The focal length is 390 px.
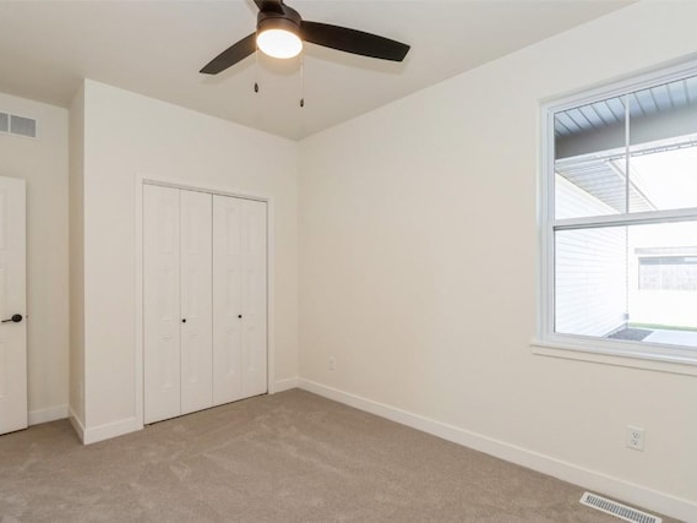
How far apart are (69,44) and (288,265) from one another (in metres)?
2.64

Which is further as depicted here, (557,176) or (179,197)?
(179,197)

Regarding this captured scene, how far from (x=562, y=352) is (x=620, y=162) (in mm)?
1241

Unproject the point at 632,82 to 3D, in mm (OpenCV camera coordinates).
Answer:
(1680, -1058, 2305)

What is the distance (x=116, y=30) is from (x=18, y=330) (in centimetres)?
253

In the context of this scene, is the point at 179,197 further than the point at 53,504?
Yes

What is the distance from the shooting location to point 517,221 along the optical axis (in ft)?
8.82

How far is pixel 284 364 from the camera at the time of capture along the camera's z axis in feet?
14.2

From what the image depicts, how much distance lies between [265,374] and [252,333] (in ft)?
1.54

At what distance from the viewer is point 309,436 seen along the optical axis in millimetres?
3095

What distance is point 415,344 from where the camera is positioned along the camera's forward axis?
10.8 feet

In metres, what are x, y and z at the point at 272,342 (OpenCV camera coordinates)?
(-0.83, 0.88, 4.22)

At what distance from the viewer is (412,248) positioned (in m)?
3.33

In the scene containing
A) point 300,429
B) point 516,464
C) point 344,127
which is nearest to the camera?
point 516,464

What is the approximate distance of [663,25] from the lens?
213cm

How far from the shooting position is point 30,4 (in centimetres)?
219

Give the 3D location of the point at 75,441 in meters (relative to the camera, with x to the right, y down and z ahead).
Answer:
(-2.13, 1.40, 3.00)

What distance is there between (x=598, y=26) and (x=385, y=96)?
156cm

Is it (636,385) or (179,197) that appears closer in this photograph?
(636,385)

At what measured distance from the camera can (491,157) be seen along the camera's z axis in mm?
2827

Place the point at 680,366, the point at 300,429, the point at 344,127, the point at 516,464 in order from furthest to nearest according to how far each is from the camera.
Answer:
the point at 344,127 → the point at 300,429 → the point at 516,464 → the point at 680,366

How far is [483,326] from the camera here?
2856mm

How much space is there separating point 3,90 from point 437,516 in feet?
14.7
